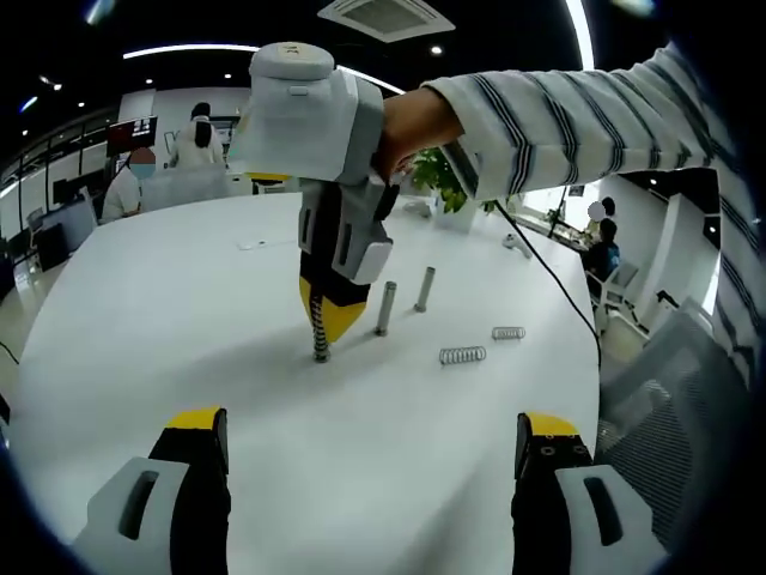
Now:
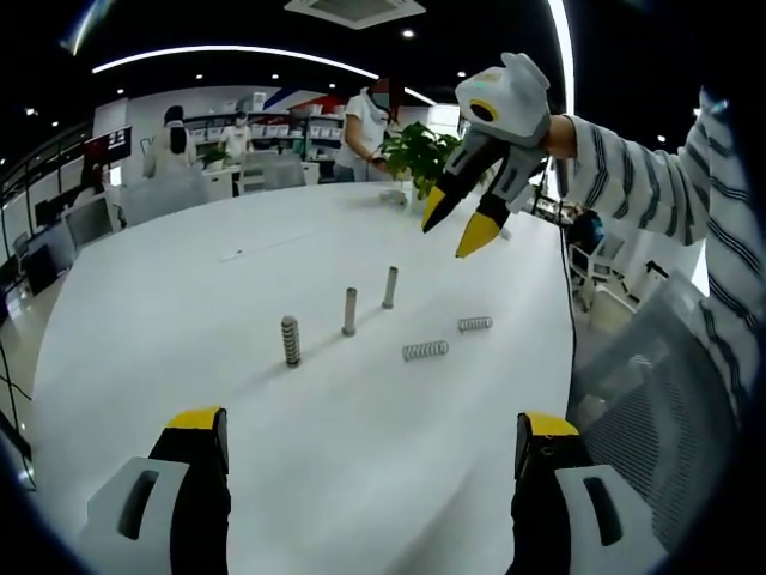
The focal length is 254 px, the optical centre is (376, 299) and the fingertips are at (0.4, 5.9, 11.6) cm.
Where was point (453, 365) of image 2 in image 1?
[488, 372]
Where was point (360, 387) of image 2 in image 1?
[395, 389]
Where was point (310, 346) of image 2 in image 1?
[340, 343]
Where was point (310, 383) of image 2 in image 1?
[338, 382]
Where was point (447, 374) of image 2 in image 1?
[481, 381]
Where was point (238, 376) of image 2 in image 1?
[254, 369]
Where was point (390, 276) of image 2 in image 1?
[427, 276]
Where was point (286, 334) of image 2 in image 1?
[318, 327]
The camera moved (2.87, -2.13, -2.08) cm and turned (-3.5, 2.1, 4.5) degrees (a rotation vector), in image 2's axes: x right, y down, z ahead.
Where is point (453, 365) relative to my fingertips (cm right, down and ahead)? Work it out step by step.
In image 1: (488, 372)
Lens distortion: too large to triangulate
Depth by eye ~ 26.9 cm
Right of the camera ~ 8.7 cm
Down from the camera ~ 7.5 cm
From the fingertips = (right, down, depth) - fingertips = (8.7, 7.5, 26.9) - (0.4, 5.9, 11.6) = (8.3, 1.6, 15.3) cm
If I closed now, would that point be between the fingertips? no
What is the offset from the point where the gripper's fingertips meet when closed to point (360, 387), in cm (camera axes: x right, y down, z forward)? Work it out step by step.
In image 1: (395, 389)
Lens distortion: small
Corrected for the turn = (395, 389) rotated by (3.5, -2.1, -4.5) degrees = (392, 370)
Disparity in x = 392 - 360 = 32 px
Pixels from centre = 392 - 376 = 16 px
Depth = (focal length * move right - pixels from centre * move ahead) / disparity = (254 * 2.87 - 16 * (-2.08)) / 32 = (728.98 - (-33.28)) / 32 = 762.26 / 32 = 23.8 cm
Right of the camera ~ -1.5 cm
Down from the camera ~ 8.7 cm
From the fingertips = (right, down, depth) - fingertips = (-1.5, 8.7, 23.8) - (0.4, 5.9, 11.6) = (-1.9, 2.8, 12.2) cm
If I closed now, would that point be between the fingertips? no
